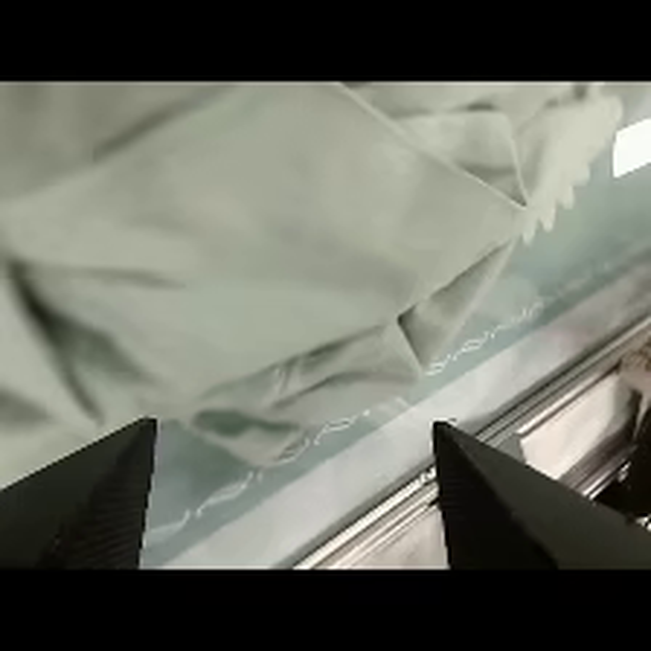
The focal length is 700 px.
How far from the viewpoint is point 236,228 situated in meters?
0.289

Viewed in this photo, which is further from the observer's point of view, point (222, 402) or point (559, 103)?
point (559, 103)

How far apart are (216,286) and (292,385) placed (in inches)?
2.77

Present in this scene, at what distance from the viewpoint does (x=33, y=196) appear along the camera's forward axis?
0.234 metres

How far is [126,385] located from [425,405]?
0.195 m

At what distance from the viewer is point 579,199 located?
0.441 meters

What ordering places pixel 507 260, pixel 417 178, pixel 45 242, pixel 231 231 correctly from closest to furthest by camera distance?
pixel 45 242, pixel 231 231, pixel 417 178, pixel 507 260

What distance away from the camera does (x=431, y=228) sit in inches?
14.33

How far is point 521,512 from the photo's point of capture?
86 mm

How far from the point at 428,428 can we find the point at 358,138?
7.40 inches

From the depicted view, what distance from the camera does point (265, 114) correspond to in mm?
280

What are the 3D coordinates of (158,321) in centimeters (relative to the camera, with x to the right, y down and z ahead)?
(-5.8, -0.6, 28.0)

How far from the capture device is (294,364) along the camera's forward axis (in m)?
0.333

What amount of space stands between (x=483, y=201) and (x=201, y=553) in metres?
0.237

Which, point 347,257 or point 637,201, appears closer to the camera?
point 347,257

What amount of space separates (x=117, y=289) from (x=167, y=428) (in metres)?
0.068

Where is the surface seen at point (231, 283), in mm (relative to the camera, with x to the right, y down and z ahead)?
(-31, -23, 296)

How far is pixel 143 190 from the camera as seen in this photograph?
25.8 centimetres

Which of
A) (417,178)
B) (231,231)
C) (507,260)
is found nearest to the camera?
(231,231)

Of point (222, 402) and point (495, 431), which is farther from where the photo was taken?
point (495, 431)

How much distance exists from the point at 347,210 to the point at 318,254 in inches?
0.97

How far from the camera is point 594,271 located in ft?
1.587

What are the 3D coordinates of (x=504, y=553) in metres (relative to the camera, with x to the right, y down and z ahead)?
(0.026, 0.028, 0.089)
